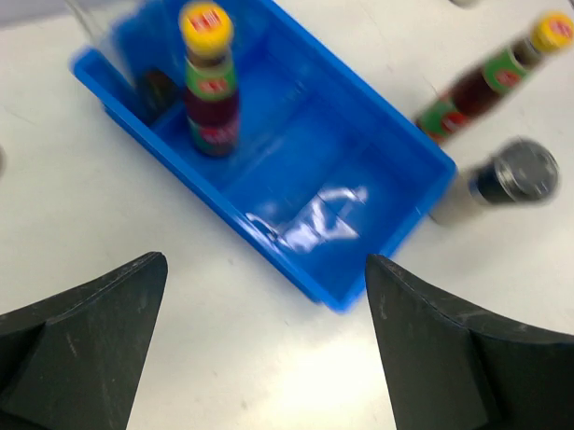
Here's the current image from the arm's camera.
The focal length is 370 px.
Query: How far away from the viewer does the surface at (519, 59) sit?
Result: roughly 0.326 m
Query: farther from camera: the surface at (518, 172) or the surface at (405, 340)?
Result: the surface at (518, 172)
Query: Please report the distance between the lens and the surface at (379, 279).
Result: roughly 0.129 m
Query: Tell me the distance from the camera to the surface at (362, 420).
Result: roughly 0.396 m
Query: Next, the distance between the surface at (518, 172) and the surface at (519, 59).
Result: roughly 0.099 m
Query: Relative to the camera, is the surface at (421, 111) farther off than the surface at (248, 224)? Answer yes or no.
Result: yes
